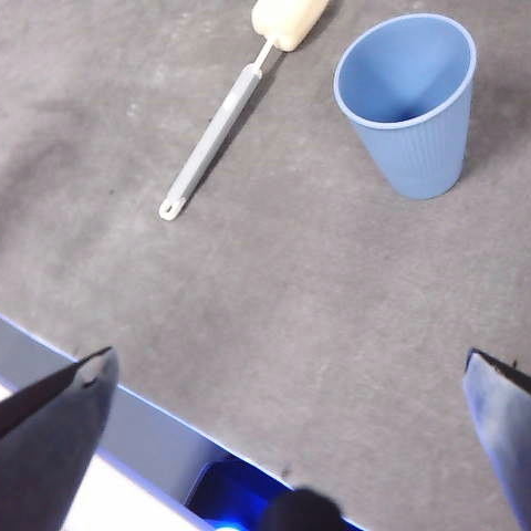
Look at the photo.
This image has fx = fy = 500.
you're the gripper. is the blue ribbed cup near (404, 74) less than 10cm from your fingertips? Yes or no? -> No.
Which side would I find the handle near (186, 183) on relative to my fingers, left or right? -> Hmm, left.
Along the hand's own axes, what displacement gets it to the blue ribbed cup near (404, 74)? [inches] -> Move 3.0in right, 2.7in up and 9.9in forward.
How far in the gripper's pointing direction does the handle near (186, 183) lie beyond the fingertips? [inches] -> Approx. 13.1in.
